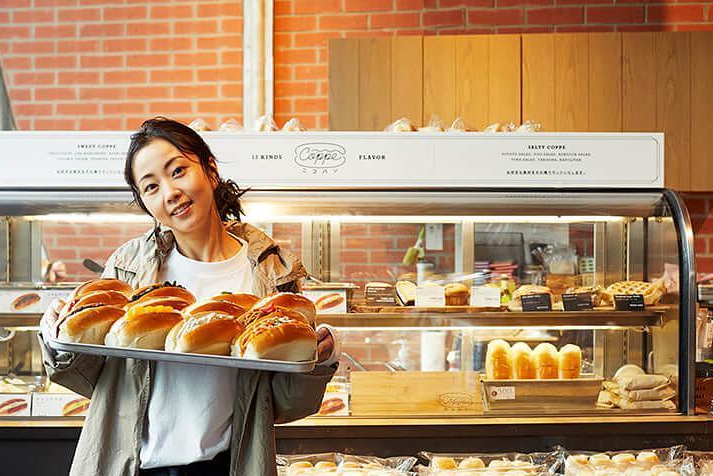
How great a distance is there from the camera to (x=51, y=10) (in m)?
4.84

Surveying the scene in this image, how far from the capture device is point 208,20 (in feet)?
15.8

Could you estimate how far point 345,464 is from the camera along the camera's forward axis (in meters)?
2.81

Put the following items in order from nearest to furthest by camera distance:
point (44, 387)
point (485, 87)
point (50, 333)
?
point (50, 333) → point (44, 387) → point (485, 87)

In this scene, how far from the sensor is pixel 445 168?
3038mm

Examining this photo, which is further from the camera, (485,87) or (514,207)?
(485,87)

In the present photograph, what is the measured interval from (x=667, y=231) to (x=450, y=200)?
68 centimetres

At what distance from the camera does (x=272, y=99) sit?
15.7 feet

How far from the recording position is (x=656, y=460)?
2.87 meters

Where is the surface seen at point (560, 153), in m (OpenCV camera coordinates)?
(0.65, -0.27, 3.06)

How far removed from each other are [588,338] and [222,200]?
1.53 meters

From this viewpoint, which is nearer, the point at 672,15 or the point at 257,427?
the point at 257,427

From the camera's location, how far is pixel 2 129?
493 cm

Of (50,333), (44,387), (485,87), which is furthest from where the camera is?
(485,87)

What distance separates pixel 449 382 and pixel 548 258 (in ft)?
1.75

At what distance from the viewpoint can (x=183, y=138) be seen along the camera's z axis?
6.50 feet

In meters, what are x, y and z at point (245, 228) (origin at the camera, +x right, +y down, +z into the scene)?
(-0.25, -0.02, 2.12)

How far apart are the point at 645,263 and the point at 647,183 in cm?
26

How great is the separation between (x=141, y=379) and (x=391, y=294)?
4.37ft

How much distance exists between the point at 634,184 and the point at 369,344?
0.99m

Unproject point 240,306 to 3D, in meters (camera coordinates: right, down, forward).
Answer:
(-0.23, 0.14, 1.91)

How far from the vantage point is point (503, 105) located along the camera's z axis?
4.33m
